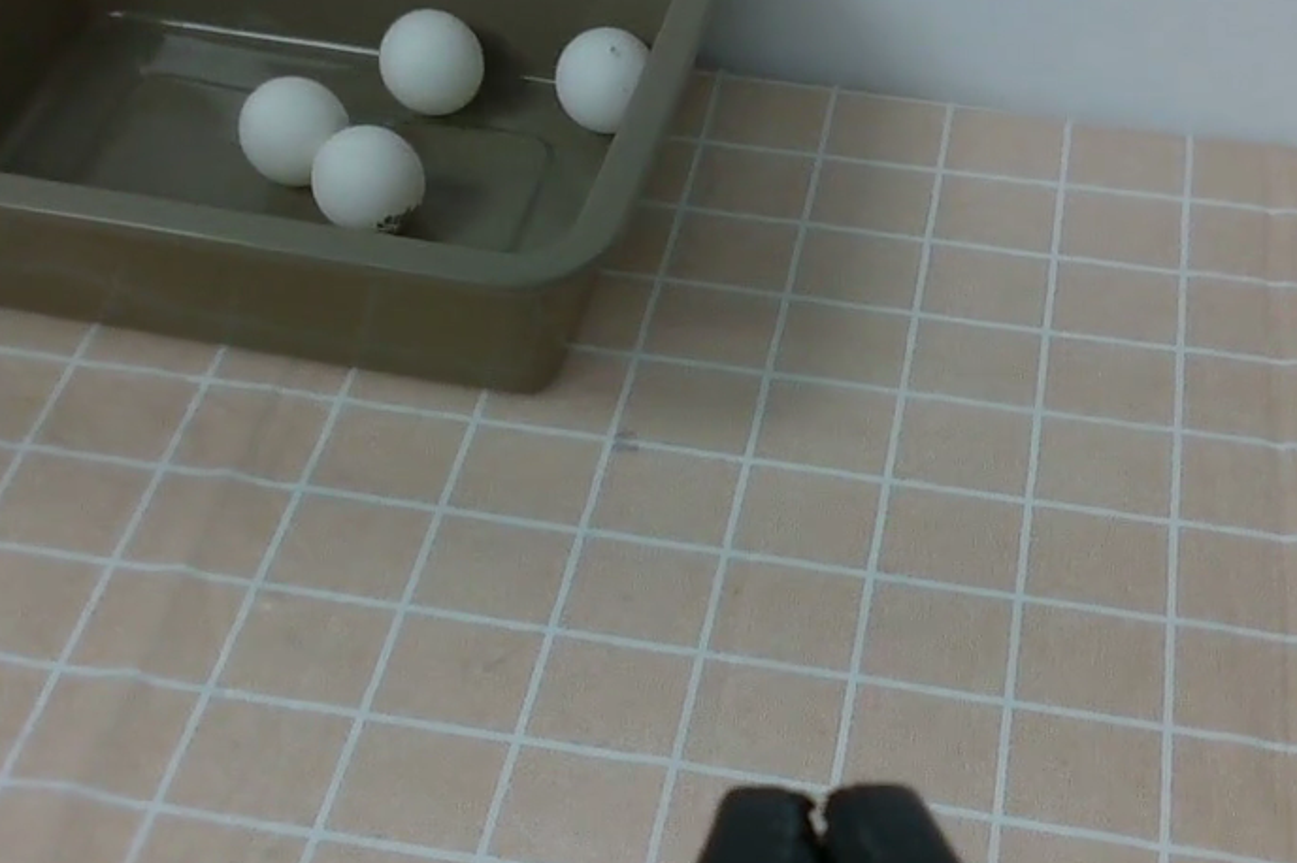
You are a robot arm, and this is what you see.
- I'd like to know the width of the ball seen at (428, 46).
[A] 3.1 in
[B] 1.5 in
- B
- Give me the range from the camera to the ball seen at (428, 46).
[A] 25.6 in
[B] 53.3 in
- A
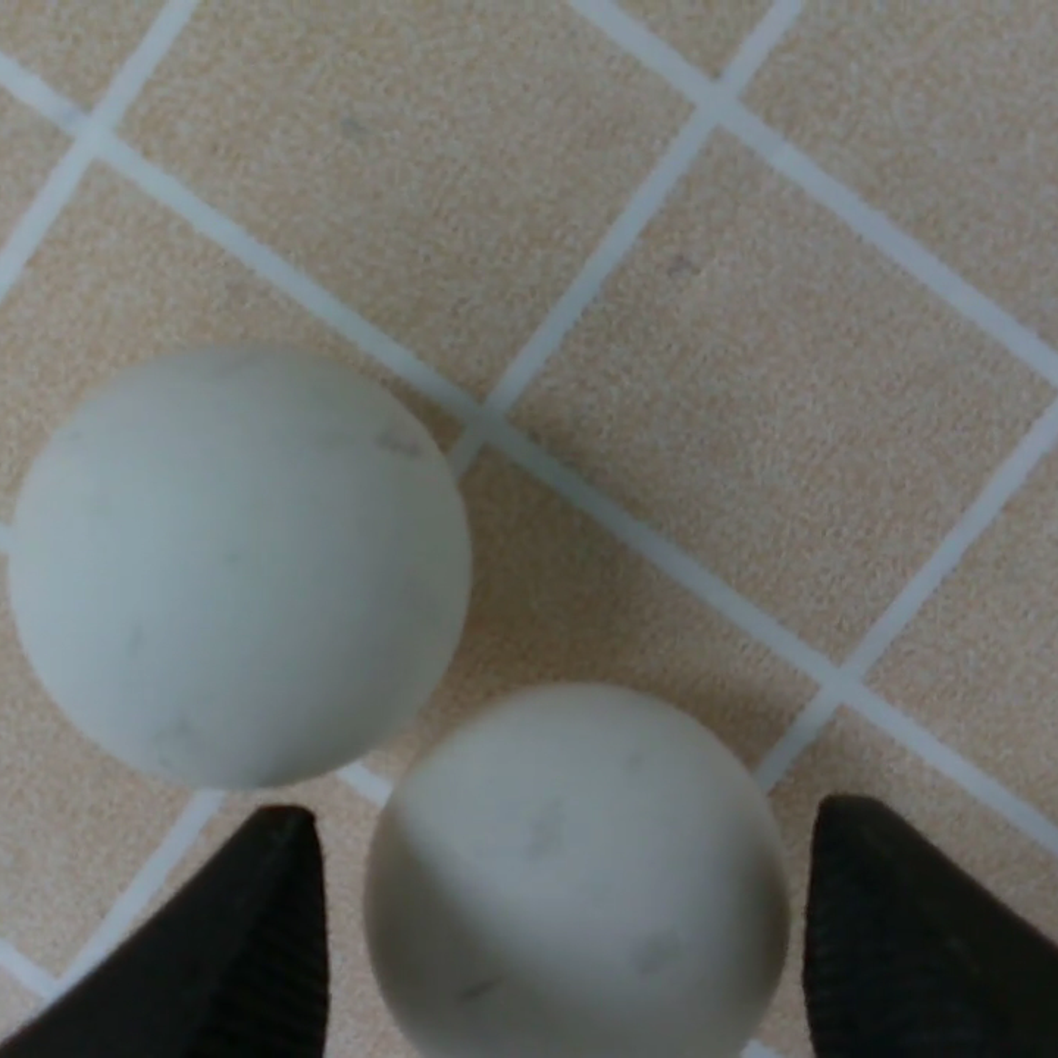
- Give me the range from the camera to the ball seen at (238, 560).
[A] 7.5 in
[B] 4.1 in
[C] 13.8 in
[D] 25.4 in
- B
